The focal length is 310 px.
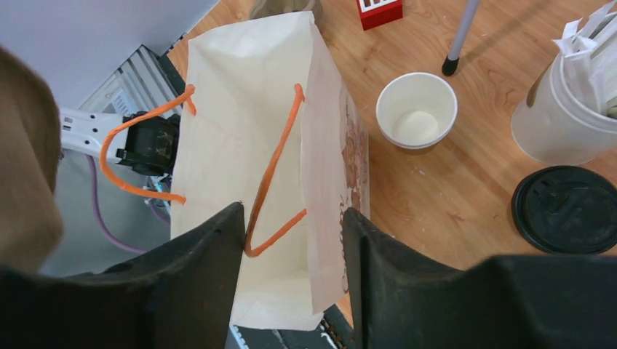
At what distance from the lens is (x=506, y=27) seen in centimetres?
43.8

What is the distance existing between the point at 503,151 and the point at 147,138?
48.6 cm

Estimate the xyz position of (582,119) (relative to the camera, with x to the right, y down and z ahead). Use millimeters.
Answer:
(244, -47, 272)

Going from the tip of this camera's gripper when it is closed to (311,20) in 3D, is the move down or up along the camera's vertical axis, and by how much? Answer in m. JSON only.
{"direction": "up", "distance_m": 0.129}

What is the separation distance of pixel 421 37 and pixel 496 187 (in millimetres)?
249

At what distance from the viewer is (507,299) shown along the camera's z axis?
0.032 m

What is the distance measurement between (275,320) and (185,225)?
10.3 cm

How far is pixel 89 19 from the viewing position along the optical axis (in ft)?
1.926

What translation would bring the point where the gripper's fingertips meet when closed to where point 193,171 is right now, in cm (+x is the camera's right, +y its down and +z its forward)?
(-8.5, -1.9, 10.4)

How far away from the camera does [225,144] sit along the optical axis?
0.915ft

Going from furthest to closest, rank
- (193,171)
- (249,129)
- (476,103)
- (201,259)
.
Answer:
1. (476,103)
2. (249,129)
3. (193,171)
4. (201,259)

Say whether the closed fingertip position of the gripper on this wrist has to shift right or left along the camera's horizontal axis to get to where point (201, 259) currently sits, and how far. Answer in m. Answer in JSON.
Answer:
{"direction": "left", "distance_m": 0.023}

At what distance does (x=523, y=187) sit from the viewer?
1.033 ft

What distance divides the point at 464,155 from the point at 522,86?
12.0 centimetres

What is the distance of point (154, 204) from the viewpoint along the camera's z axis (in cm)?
58.0

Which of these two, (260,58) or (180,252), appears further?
(260,58)

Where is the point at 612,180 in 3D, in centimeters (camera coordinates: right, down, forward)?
(36.3, 0.9, 36.6)

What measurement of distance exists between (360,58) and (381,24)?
6.5 cm

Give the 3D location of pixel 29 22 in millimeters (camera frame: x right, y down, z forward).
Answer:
(-482, -262, 541)

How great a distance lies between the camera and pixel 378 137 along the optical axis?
18.46 inches

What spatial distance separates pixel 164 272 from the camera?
69 millimetres

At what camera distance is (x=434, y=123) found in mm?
425

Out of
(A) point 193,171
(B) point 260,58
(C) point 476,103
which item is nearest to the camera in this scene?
(A) point 193,171

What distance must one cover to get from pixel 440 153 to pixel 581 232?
183mm

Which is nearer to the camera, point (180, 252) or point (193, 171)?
point (180, 252)

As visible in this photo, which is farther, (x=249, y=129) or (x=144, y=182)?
(x=144, y=182)

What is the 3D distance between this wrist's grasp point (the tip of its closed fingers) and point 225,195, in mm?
139
